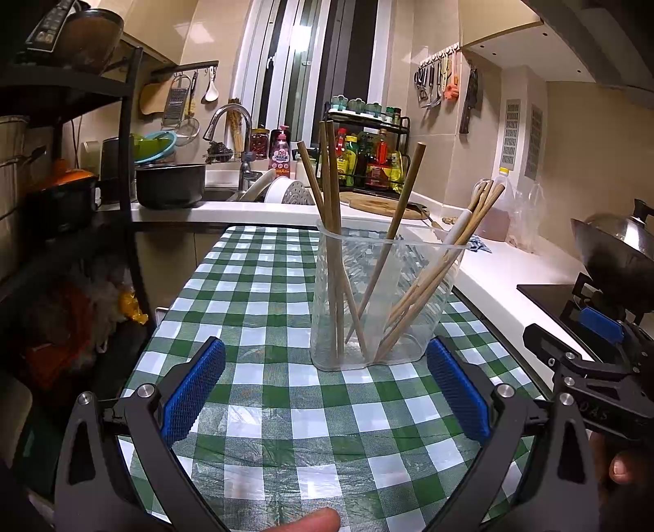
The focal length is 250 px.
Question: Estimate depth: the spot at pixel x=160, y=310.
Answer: 71.2 cm

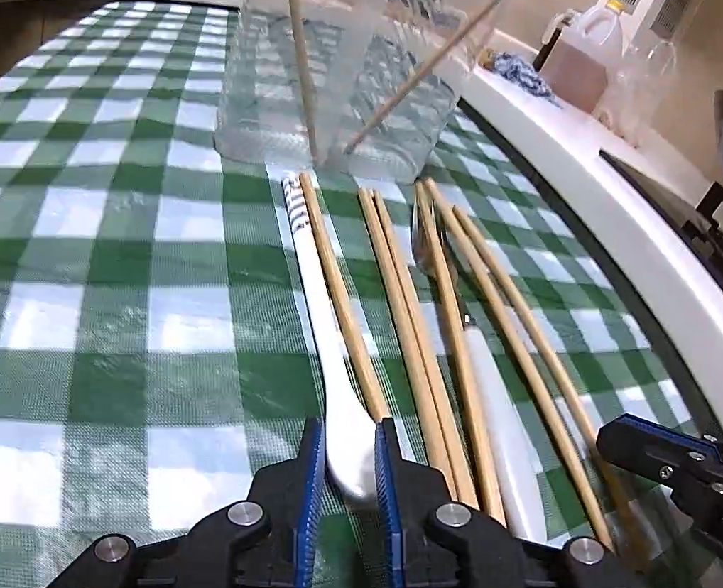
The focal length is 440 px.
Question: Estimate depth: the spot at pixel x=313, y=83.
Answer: 22.6 cm

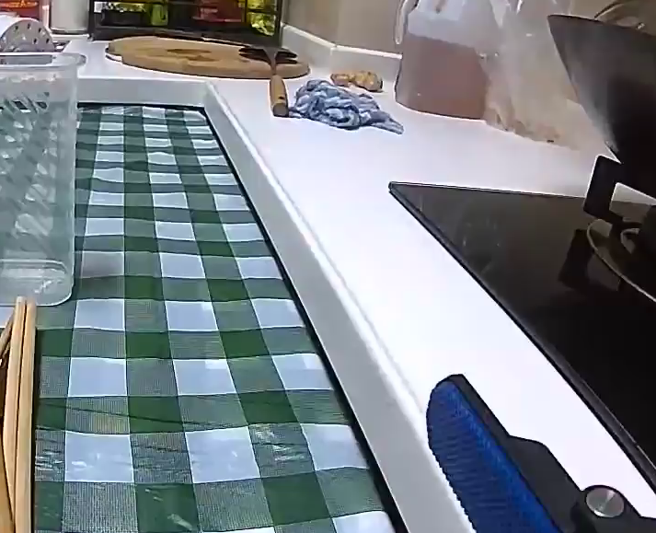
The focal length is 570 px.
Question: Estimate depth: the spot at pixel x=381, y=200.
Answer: 44.2 cm

